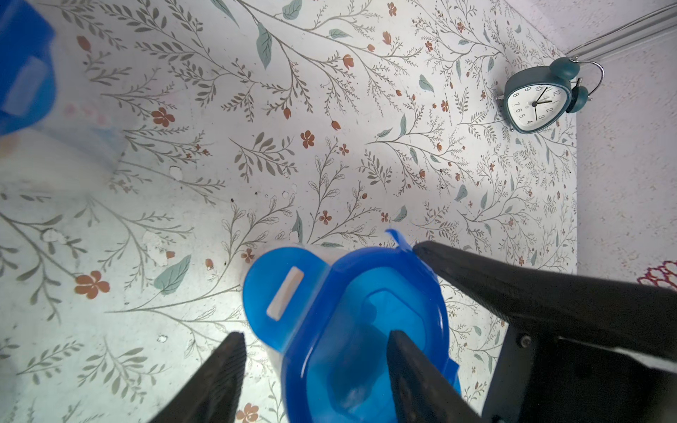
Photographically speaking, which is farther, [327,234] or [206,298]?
[327,234]

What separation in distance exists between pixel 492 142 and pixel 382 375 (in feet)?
1.370

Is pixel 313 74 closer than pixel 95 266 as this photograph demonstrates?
No

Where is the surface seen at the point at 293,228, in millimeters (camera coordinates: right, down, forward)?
(-29, 17, 232)

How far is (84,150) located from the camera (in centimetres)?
16.6

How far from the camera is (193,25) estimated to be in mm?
198

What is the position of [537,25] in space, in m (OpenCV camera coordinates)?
(0.462, -0.370, 0.506)

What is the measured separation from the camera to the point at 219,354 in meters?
0.081

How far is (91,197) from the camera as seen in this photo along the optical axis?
16.8 centimetres

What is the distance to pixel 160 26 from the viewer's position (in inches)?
7.38

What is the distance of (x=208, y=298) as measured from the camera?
19.9cm

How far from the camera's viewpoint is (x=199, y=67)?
199 mm

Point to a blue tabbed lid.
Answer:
[348, 322]

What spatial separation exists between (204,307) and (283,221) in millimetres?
94

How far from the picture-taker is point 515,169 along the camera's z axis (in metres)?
0.418

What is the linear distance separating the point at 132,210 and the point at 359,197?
20.5 centimetres

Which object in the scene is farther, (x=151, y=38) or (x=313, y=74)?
(x=313, y=74)

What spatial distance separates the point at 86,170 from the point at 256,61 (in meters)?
0.157
